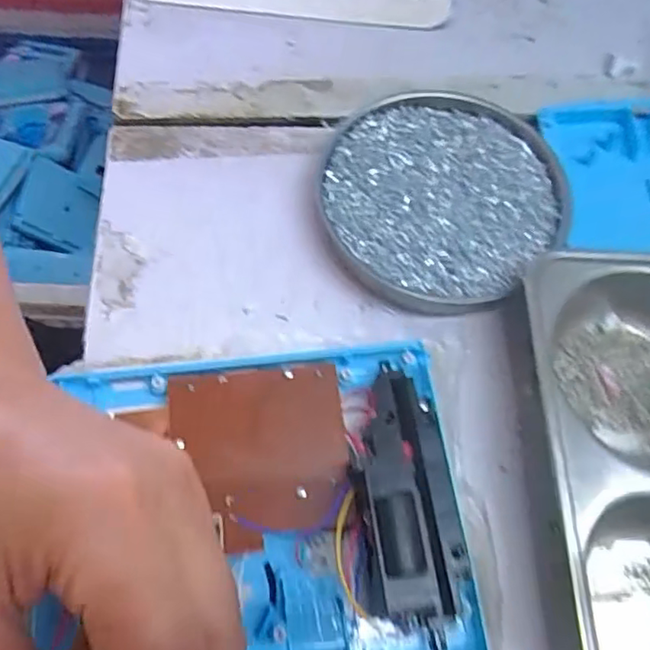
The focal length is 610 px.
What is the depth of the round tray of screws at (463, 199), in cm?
34.0
